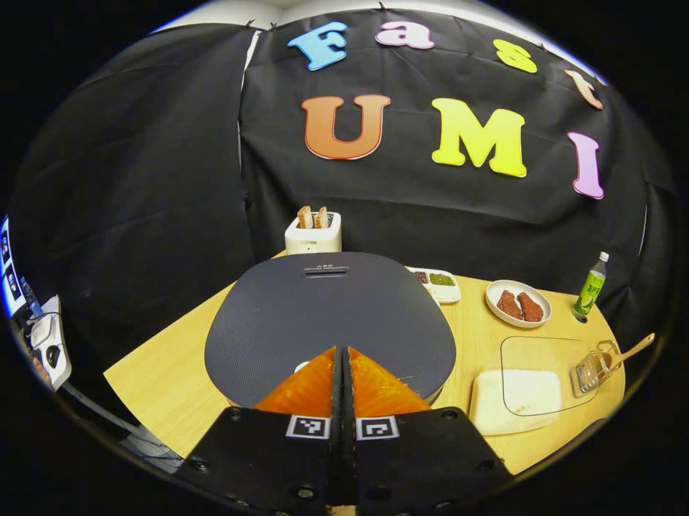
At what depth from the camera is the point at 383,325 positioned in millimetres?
183

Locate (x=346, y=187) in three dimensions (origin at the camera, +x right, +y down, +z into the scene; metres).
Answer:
(0.005, -0.292, 0.799)

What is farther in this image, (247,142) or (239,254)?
(239,254)

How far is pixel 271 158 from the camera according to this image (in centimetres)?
78.5

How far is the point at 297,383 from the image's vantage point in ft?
0.328

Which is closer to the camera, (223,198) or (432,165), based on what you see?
(432,165)

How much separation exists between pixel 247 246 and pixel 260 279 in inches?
32.16

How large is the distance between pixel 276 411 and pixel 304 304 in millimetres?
136

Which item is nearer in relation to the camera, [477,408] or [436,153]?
[477,408]

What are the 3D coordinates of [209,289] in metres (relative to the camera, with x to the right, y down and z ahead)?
(-0.616, 0.159, 0.906)

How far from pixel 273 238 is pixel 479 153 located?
91.8 centimetres

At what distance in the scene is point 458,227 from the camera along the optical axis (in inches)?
29.97

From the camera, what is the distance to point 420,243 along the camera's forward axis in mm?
824

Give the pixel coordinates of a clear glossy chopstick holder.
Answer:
[591,369]

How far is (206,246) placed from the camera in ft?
2.746

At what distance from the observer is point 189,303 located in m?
0.852

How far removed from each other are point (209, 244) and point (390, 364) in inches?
36.72

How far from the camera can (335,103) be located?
0.666 metres

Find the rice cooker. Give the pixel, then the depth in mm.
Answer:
(329,322), 187 mm

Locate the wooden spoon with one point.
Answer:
(632, 350)
